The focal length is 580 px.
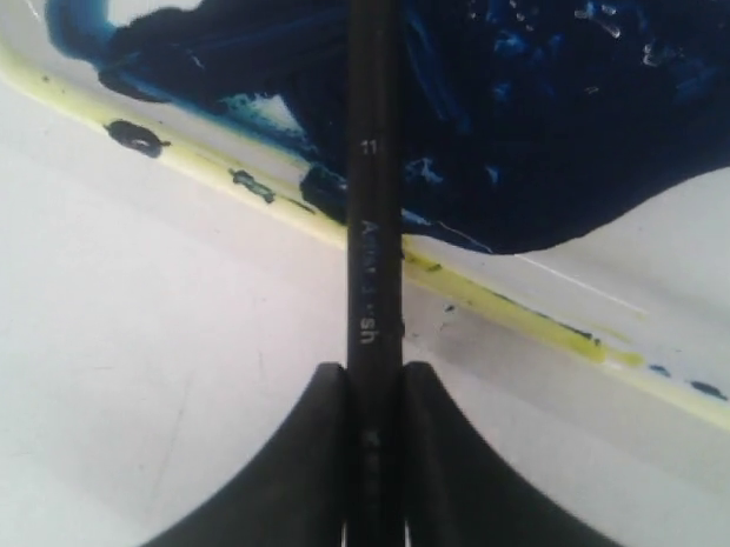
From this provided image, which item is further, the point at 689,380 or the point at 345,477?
the point at 689,380

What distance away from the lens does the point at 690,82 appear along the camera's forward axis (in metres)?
0.15

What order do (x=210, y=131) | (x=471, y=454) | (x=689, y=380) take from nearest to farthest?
(x=471, y=454) → (x=689, y=380) → (x=210, y=131)

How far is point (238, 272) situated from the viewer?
0.488ft

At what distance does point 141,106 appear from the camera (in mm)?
149

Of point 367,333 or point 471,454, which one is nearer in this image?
point 471,454

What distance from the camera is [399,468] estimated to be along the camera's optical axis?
0.334ft

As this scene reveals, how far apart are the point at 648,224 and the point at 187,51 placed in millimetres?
129

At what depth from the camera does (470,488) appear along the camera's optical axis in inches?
2.94

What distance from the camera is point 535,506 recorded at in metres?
0.07

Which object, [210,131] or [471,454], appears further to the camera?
[210,131]

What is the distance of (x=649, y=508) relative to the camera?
13.2cm

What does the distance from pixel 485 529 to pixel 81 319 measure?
0.12 m

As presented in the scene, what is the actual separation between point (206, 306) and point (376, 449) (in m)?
0.07

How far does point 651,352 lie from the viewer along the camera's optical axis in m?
0.13

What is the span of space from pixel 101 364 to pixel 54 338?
0.01 metres

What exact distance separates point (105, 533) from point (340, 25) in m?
0.14

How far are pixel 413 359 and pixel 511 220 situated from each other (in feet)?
0.14

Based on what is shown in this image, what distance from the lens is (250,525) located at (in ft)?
0.22

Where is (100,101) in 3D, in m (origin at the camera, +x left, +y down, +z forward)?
(0.067, -0.044, 0.147)

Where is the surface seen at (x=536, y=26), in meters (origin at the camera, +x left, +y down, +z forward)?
(-0.045, -0.065, 0.152)

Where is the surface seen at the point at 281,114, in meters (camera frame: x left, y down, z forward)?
(0.022, -0.042, 0.153)

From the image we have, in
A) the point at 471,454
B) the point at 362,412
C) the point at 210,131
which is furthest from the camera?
the point at 210,131
